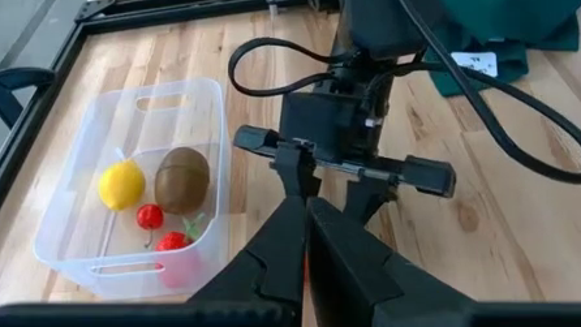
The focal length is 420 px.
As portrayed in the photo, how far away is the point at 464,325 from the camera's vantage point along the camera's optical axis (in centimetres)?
4.0

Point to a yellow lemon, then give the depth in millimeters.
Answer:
(121,184), 417 millimeters

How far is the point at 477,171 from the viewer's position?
1.354ft

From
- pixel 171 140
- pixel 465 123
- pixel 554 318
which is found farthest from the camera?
pixel 171 140

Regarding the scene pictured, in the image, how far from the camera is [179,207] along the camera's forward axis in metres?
0.402

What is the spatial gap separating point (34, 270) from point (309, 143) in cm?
29.5

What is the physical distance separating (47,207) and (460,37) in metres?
0.519

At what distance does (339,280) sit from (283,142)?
0.254 metres

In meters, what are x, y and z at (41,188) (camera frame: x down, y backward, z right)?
(0.028, -0.467, -0.284)

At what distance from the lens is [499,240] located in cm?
36.4

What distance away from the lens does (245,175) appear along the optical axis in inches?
17.59

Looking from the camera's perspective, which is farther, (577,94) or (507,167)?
(577,94)

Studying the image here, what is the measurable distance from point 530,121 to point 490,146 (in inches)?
2.30

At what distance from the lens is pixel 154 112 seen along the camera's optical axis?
20.81 inches

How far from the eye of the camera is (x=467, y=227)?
0.376m

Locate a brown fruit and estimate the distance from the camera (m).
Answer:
(183, 179), 0.396 m

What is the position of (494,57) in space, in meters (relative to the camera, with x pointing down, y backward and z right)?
(-0.125, -0.502, 0.240)

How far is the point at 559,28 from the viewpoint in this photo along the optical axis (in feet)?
1.712
